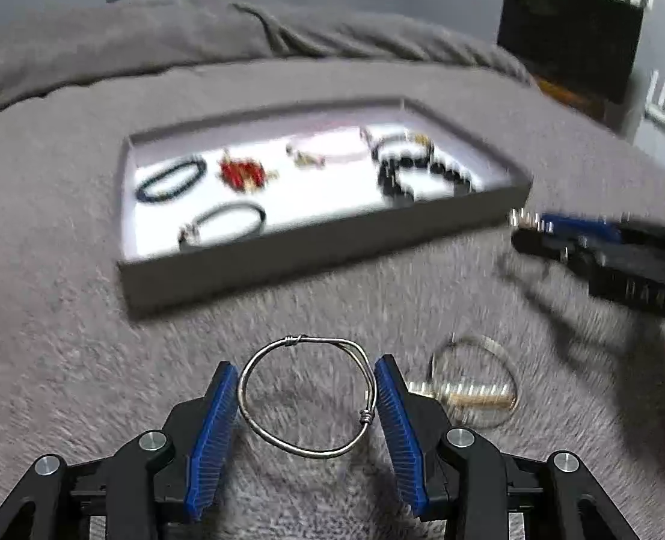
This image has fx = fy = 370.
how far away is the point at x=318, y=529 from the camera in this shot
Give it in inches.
4.0 in or so.
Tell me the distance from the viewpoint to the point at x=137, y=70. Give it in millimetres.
It's 549 mm away.
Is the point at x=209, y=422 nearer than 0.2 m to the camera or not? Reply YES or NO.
YES.
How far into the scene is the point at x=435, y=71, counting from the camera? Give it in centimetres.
It's 69.2 cm away.
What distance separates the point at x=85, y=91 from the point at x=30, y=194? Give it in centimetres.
The distance is about 37.0 cm.
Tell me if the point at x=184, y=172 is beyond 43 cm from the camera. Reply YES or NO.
NO.
